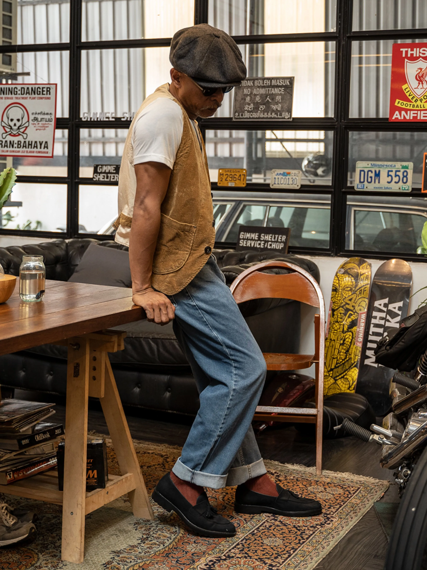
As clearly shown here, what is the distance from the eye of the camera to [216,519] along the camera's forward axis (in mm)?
2303

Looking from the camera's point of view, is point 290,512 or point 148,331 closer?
point 290,512

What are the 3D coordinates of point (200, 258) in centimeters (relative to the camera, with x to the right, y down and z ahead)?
(-4, -8, 215)

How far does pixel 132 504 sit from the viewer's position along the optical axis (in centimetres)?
245

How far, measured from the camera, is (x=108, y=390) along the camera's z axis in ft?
7.62

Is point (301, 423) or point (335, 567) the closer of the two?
point (335, 567)

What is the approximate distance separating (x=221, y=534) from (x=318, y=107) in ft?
9.44

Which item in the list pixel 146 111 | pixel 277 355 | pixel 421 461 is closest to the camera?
pixel 421 461

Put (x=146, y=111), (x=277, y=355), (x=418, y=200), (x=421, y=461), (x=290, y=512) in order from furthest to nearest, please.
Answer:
(x=418, y=200) > (x=277, y=355) > (x=290, y=512) > (x=146, y=111) > (x=421, y=461)

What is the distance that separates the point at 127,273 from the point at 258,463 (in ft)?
6.31

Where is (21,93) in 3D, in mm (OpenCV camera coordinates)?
(-1452, -1445, 5129)

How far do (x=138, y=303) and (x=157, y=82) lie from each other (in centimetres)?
305

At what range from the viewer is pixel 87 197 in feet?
16.4

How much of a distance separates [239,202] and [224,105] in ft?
2.14

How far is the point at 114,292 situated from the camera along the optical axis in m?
2.33

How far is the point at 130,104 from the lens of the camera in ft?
15.8

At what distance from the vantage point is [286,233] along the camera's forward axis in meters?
4.34

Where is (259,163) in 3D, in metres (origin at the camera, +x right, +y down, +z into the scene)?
(0.30, -0.80, 4.45)

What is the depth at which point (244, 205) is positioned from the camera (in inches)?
178

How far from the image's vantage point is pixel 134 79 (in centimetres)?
482

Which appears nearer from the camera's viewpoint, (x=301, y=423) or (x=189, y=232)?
(x=189, y=232)

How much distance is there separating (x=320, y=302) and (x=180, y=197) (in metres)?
1.13

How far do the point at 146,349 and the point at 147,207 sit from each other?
1505mm
